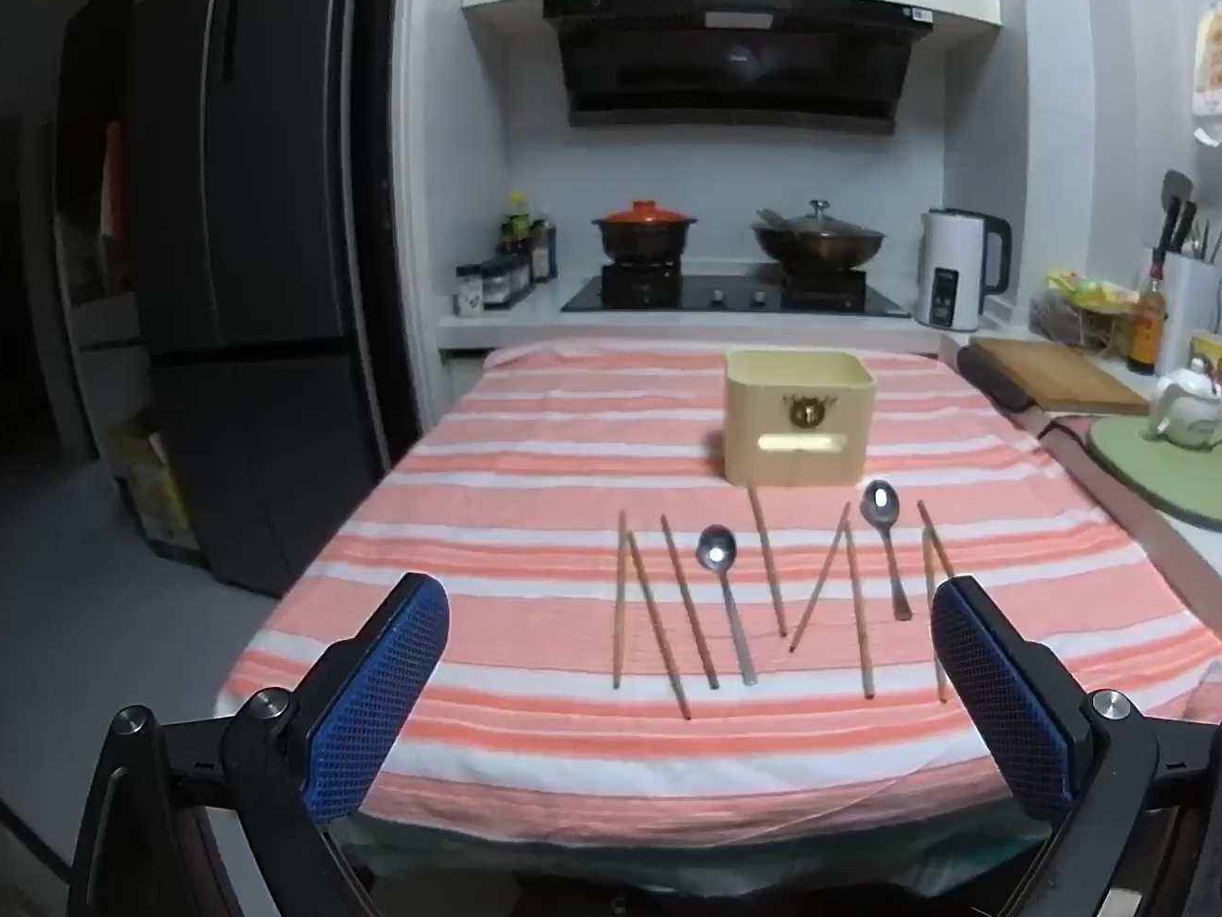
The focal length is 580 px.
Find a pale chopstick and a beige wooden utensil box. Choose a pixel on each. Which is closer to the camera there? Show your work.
Pale chopstick: at (636, 558), depth: about 52.2 cm
Beige wooden utensil box: at (797, 410), depth: about 60.5 cm
Comparison: 52.2 < 60.5
Closer: pale chopstick
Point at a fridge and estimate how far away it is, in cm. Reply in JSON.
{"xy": [236, 195], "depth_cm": 93.9}
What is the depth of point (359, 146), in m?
0.89
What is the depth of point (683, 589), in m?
0.48
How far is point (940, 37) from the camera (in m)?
1.21
